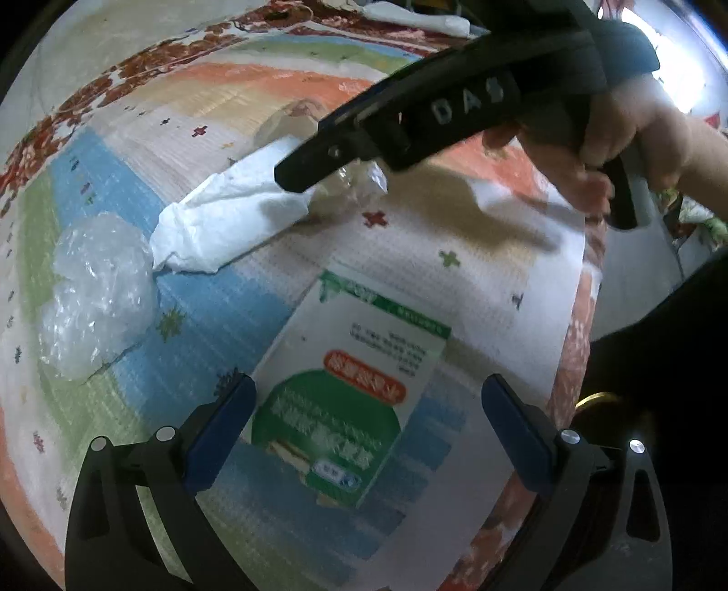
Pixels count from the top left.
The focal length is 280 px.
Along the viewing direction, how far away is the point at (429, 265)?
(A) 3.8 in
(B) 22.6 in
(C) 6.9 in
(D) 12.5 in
C
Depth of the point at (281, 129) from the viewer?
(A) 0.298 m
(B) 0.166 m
B
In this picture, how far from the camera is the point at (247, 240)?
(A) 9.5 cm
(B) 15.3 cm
B
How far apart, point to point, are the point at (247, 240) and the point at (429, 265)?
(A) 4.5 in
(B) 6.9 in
A
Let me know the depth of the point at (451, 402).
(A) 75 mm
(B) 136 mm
B
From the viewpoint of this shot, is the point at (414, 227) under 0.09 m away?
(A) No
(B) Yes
A
